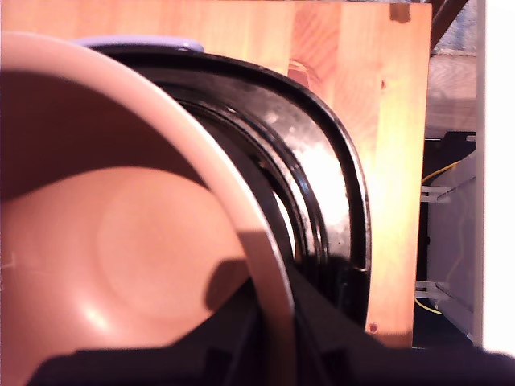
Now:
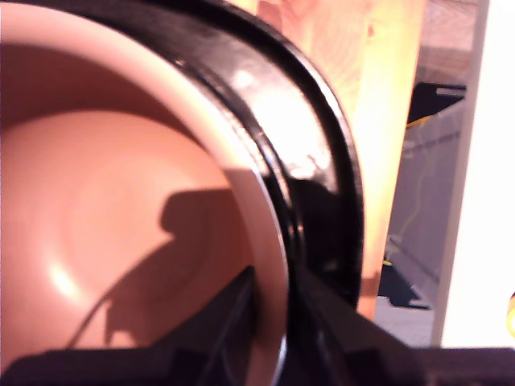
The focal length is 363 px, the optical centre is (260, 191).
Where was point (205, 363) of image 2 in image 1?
on the gripper
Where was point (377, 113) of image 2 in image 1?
[396, 150]
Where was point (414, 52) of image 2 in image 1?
[423, 99]
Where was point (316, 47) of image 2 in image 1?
[337, 100]
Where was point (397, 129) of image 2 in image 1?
[415, 162]
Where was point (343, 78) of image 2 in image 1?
[362, 124]
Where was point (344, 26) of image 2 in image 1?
[359, 82]
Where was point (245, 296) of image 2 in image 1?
on the gripper
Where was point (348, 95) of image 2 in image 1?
[368, 137]
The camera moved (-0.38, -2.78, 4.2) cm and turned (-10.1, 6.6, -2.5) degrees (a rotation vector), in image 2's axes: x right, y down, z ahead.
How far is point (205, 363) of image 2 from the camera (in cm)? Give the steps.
Match in image 1: it moves with the camera, so can't triangulate
Estimated depth ≈ 7.4 cm
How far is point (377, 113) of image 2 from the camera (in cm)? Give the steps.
Match in image 1: (396, 150)
Lens distortion: small
Without the rotation = (396, 150) rotated by (10.1, -6.6, 2.5) degrees = (357, 91)
Shift in y = 91 - 113 = -22 px
Pixels from centre = 91 - 191 = -100 px
Depth = (focal length · move down - pixels from centre · move ahead) / shift = (363 · (-2.78) - (-100) · 4.2) / (-22) = (-1009.14 - (-420)) / (-22) = -589.14 / (-22) = 26.8 cm
